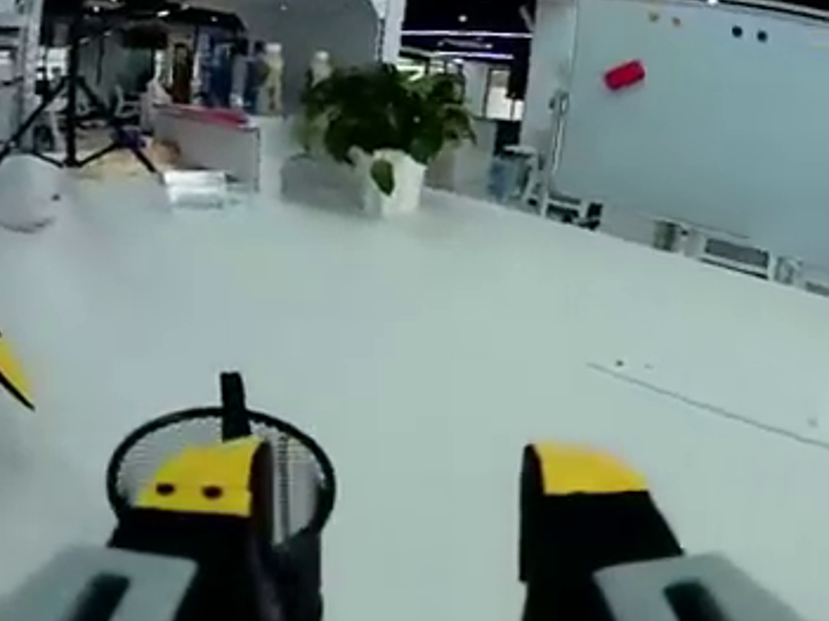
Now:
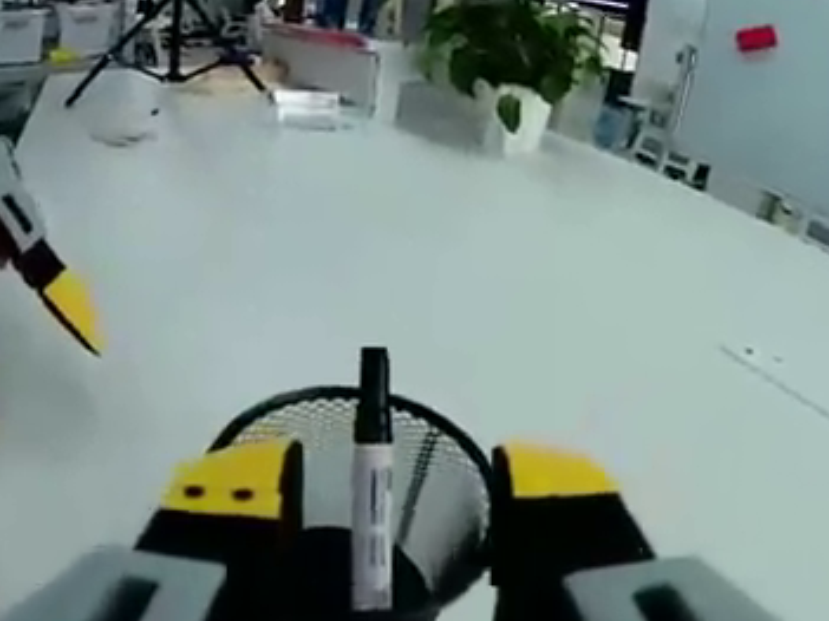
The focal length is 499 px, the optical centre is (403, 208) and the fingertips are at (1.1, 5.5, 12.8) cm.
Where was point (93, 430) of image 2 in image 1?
[32, 475]
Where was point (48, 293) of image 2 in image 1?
out of view
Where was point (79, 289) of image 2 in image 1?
[12, 353]
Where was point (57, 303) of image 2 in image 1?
out of view
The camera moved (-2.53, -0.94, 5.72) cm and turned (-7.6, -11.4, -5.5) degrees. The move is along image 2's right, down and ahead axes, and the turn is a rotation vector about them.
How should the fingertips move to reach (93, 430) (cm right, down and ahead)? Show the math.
Same point in image 1: (32, 475)
Lens distortion: too large to triangulate
Depth ≈ 21.7 cm
Right of the camera ≈ -17.2 cm
Down from the camera ≈ 12.4 cm
Offset = (right, down, depth) - fingertips = (-17.2, 12.4, 21.7) - (1.1, 5.5, 12.8) = (-18.3, 6.9, 8.9) cm
Between the fingers? no
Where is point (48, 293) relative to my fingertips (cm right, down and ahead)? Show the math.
Same point in image 1: out of view, so can't triangulate
Depth ≈ 20.5 cm
Right of the camera ≈ -18.2 cm
Down from the camera ≈ 4.4 cm
Offset = (right, down, depth) - fingertips = (-18.2, 4.4, 20.5) - (1.1, 5.5, 12.8) = (-19.3, -1.1, 7.7) cm
Between the fingers? no
